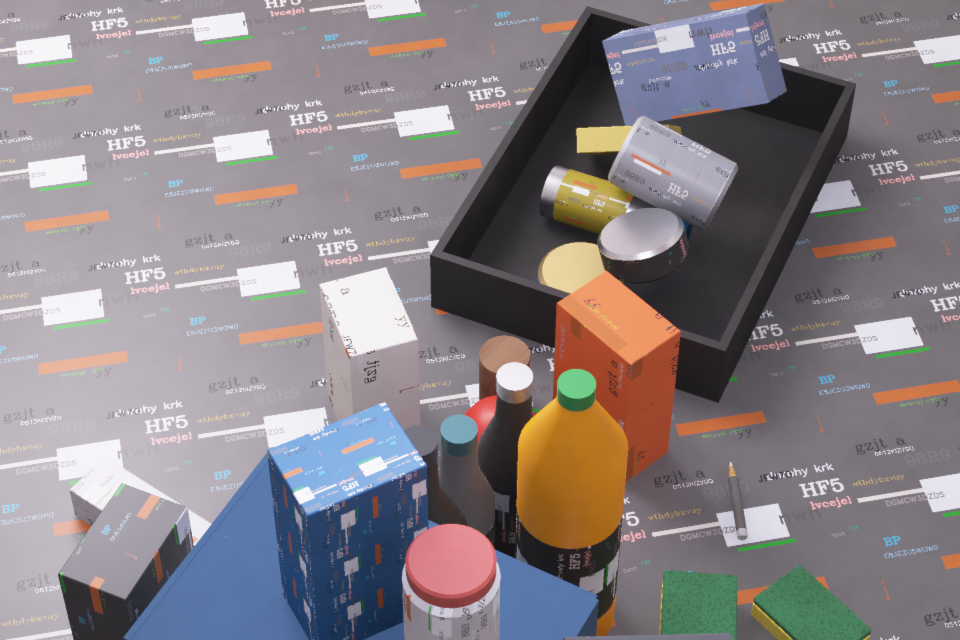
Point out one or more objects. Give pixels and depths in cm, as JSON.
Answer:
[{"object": "can", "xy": [643, 245], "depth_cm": 212.1}]

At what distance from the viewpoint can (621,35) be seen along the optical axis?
2.244 metres

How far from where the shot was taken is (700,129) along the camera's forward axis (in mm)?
2353

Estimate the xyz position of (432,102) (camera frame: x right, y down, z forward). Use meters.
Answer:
(-0.051, -0.233, 2.384)

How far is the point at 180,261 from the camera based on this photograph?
87.71 inches

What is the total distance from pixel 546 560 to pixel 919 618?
358 millimetres

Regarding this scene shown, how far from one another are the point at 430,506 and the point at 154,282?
585 millimetres

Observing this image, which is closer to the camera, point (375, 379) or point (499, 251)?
point (375, 379)

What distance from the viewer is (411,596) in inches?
57.74

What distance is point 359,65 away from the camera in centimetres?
242.3

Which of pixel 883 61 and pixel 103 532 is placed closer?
pixel 103 532

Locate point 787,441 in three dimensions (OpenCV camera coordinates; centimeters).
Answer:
(28.7, 11.4, 207.7)

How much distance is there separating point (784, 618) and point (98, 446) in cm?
65.2

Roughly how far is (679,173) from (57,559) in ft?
2.272

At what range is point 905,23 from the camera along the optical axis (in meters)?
2.472

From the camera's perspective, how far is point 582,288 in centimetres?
197.2

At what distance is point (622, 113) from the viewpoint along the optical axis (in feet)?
7.418

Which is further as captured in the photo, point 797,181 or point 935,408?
point 797,181
